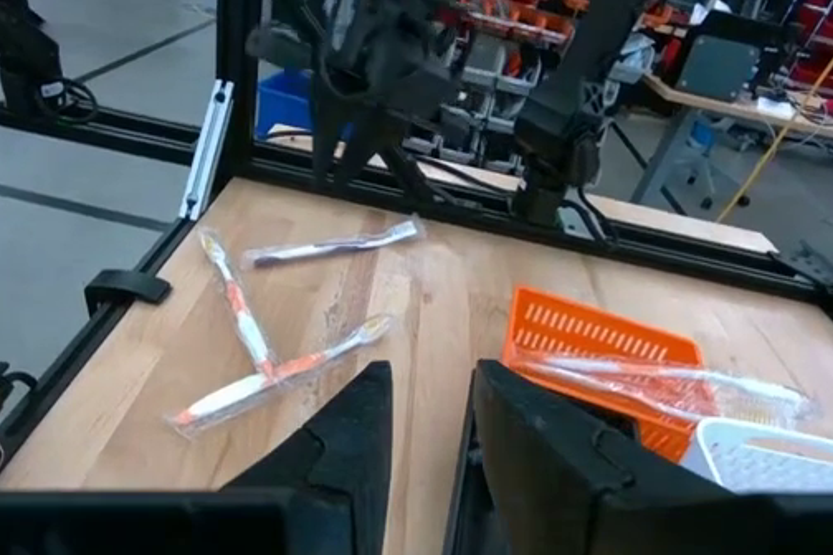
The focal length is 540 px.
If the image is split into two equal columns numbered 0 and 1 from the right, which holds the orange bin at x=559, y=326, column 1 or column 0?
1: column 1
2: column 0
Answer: 2
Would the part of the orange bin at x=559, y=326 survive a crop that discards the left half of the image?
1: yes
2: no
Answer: 1
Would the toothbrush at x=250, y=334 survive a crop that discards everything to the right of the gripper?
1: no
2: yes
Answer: 2
